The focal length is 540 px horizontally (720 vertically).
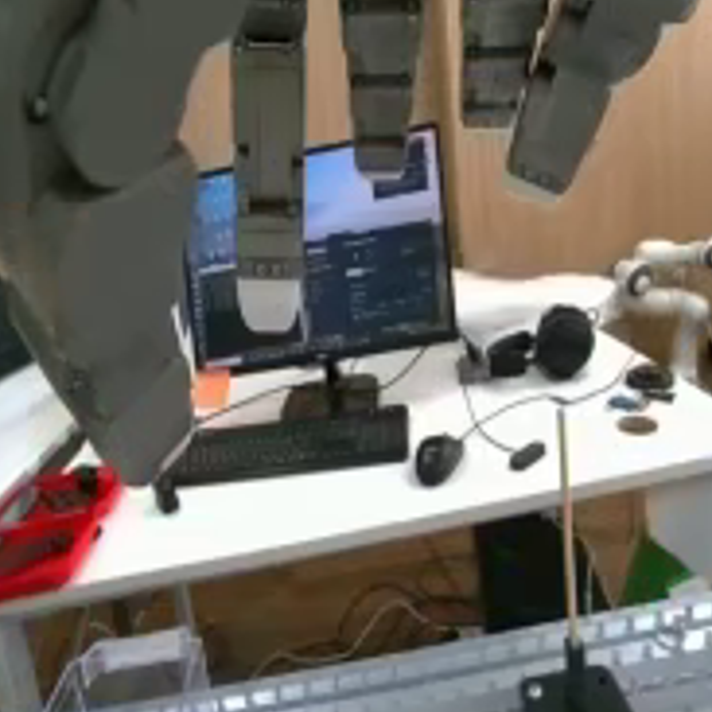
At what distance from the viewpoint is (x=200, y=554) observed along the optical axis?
75.4 centimetres

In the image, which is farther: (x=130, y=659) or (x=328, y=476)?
(x=328, y=476)

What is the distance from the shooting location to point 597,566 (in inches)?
69.02

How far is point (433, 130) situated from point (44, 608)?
34.72 inches

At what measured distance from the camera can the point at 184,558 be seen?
29.58 inches

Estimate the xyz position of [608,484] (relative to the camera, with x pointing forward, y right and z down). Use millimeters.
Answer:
(754, 352, 134)

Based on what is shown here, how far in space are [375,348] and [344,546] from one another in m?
0.389

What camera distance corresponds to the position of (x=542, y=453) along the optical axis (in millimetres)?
827

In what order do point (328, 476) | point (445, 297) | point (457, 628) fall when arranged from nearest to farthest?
point (328, 476) → point (445, 297) → point (457, 628)

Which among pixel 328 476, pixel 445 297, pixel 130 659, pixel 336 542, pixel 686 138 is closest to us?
pixel 130 659

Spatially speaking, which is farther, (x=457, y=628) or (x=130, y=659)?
(x=457, y=628)

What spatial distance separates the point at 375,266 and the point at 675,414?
550mm

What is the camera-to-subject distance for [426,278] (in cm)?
104.5

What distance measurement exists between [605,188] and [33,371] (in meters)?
2.494

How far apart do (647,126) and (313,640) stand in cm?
236.5

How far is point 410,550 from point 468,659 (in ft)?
5.254

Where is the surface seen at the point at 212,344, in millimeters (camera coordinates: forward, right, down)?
(1108, -301, -19)

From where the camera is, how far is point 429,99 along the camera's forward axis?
260.8cm

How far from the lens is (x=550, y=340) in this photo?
40.50 inches

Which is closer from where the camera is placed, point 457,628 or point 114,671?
point 114,671

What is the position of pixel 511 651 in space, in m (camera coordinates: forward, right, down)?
(0.448, 0.128, 0.183)

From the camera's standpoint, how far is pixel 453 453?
82.4 centimetres

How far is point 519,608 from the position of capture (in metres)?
0.969
